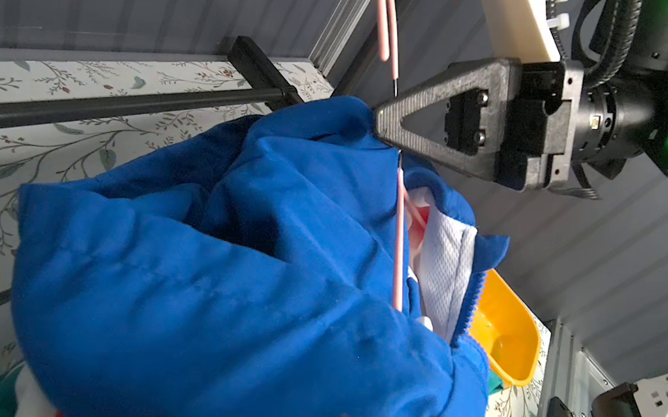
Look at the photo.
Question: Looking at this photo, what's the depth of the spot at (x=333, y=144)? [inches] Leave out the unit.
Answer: 9

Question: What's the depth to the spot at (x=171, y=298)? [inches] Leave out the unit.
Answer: 5

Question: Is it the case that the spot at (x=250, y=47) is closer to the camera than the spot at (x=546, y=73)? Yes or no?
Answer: No

